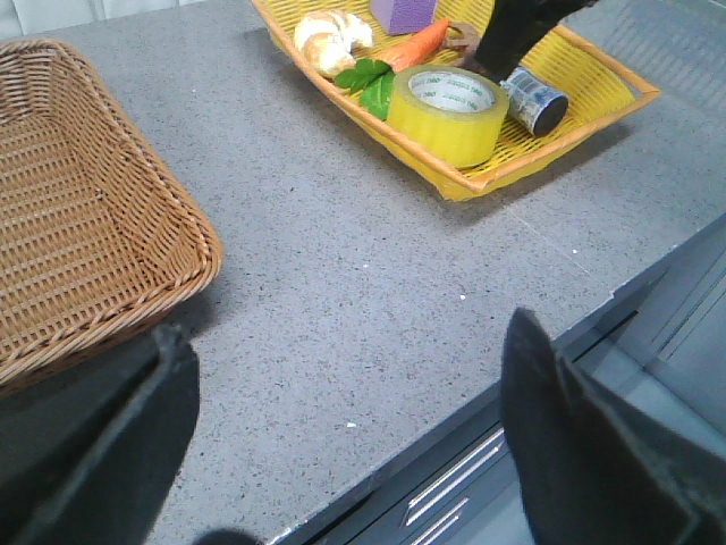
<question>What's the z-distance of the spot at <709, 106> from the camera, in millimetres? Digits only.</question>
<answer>665</answer>
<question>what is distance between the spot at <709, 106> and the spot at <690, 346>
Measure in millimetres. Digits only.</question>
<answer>649</answer>
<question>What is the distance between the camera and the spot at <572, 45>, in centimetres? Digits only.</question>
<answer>61.5</answer>
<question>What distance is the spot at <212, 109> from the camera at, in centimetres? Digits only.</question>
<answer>57.7</answer>
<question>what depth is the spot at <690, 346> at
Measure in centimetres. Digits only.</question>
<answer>113.7</answer>
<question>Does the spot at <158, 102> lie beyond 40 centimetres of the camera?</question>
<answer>yes</answer>
